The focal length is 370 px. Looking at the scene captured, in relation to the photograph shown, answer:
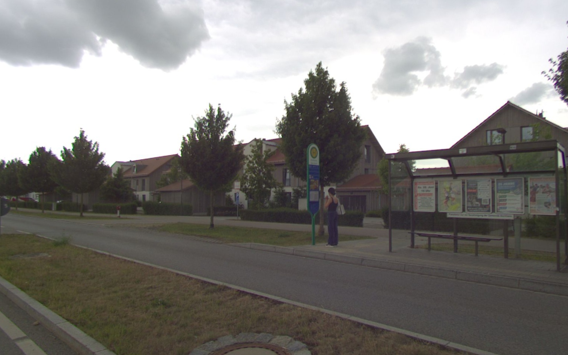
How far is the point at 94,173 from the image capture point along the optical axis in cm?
3253

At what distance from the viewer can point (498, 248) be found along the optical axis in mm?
11137

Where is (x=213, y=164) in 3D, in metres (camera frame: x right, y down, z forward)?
(-3.59, -0.62, 19.16)

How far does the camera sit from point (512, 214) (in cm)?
898

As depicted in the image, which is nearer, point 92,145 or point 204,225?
point 204,225

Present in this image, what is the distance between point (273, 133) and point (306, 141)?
5.40 ft

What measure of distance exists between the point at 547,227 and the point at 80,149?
3389 centimetres

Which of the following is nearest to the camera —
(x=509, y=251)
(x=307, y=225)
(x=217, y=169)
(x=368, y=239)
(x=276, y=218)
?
(x=509, y=251)

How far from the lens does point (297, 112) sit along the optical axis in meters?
14.4

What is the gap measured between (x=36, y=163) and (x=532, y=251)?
44973 millimetres

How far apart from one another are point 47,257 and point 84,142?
28433 millimetres

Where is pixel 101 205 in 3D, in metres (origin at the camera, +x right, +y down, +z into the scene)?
(-21.74, 3.22, 45.03)

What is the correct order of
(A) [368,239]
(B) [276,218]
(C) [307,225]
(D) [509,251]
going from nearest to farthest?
(D) [509,251] → (A) [368,239] → (C) [307,225] → (B) [276,218]

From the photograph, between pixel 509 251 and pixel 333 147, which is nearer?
pixel 509 251

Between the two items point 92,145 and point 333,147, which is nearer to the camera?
point 333,147

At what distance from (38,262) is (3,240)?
571cm

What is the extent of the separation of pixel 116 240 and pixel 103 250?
2697mm

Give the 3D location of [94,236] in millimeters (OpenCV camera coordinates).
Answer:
(-6813, 2076, 13617)

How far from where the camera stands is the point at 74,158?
32591mm

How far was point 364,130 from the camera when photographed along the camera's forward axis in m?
14.7

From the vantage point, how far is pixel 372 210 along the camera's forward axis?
37.4 m

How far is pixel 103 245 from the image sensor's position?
11.2m

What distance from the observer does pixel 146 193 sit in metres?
70.8
